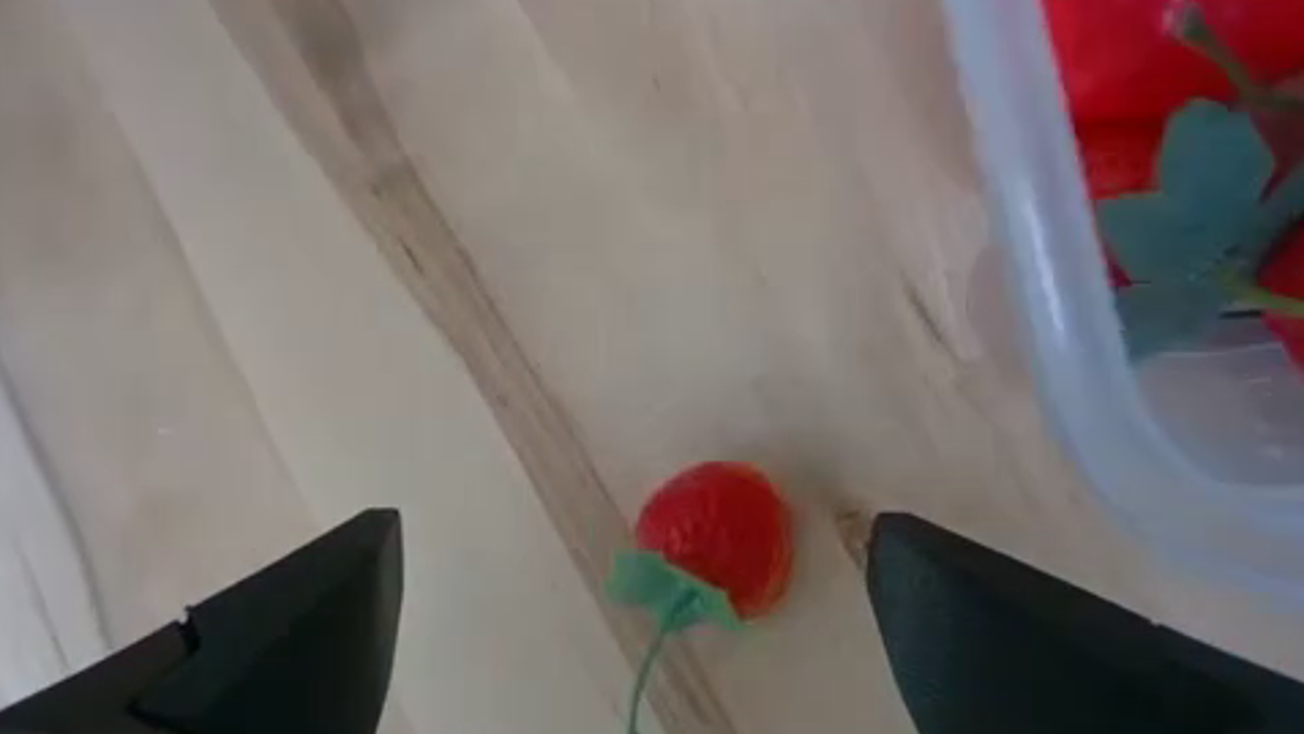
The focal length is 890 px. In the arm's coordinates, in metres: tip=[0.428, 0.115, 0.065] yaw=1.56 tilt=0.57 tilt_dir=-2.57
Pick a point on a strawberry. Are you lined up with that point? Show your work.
Strawberry: at (705, 574)
Spot straight below the gripper: (694, 534)
Gap right in the image ≈ 0.002 m
Gap up in the image ≈ -0.006 m
Image right, in the arm's axes = (cos(yaw), sin(yaw)) = (cos(1.56), sin(1.56)) = (0.011, 1.000)
Image up, in the arm's axes = (-sin(yaw), cos(yaw)) = (-1.000, 0.011)
Move = gap right * image right + gap up * image up = 0.002 * (0.011, 1.000) + (-0.006) * (-1.000, 0.011) = (0.006, 0.002) m
Goal = tip + move = (0.428, 0.115) + (0.006, 0.002) = (0.434, 0.117) m
Length of the move = sqrt(0.006^2 + 0.002^2) = 0.006 m
Lined up (within 0.02 m)? 0.006 < 0.02, so yes
